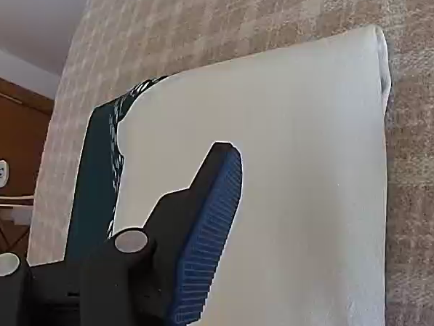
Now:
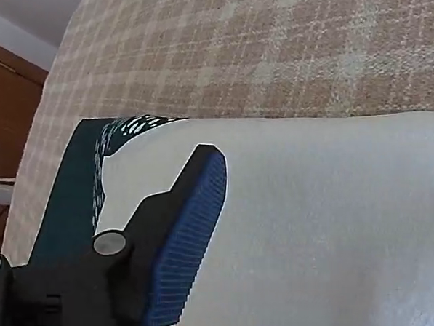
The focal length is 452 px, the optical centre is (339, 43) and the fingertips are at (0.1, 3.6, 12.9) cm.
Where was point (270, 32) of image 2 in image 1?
out of view
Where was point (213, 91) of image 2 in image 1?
[208, 53]
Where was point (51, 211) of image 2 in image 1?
[78, 204]
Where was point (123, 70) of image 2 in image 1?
[129, 61]
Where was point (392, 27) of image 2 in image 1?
out of view
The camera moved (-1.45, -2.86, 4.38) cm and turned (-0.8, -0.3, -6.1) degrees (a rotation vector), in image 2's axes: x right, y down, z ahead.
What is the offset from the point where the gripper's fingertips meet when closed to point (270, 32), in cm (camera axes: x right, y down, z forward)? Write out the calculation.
Match in image 1: out of view, so can't triangulate
Depth ≈ 20.4 cm
Right of the camera = (x − centre x) × depth / focal length = (270 − 339) × 20.4 / 452 = -3.1 cm
Down from the camera = (y − centre y) × depth / focal length = (32 − 43) × 20.4 / 452 = -0.5 cm
Offset = (right, down, depth) − fingertips = (-3.1, -0.5, 20.4) − (0.1, 3.6, 12.9) = (-3.2, -4.1, 7.5) cm
Is that point where the fingertips would close? no
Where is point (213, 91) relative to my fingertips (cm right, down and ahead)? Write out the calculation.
Match in image 1: (208, 53)
Lens distortion: small
With the camera's turn undone = (208, 53) rotated by (0.8, 0.3, 6.1) degrees = (211, 33)
Parallax in y = 33 − 91 = -58 px
Pixels from centre = 33 − 43 = -10 px
Depth = (focal length × move down − pixels from centre × move ahead) / parallax = (452 × (-2.86) − (-10) × 4.38) / (-58) = (-1292.72 − (-43.8)) / (-58) = -1248.92 / (-58) = 21.5 cm
Right of the camera ≈ -6.2 cm
Down from the camera ≈ 2.4 cm
Offset = (right, down, depth) − fingertips = (-6.2, 2.4, 21.5) − (0.1, 3.6, 12.9) = (-6.3, -1.2, 8.6) cm
Is that point where the fingertips would close? no
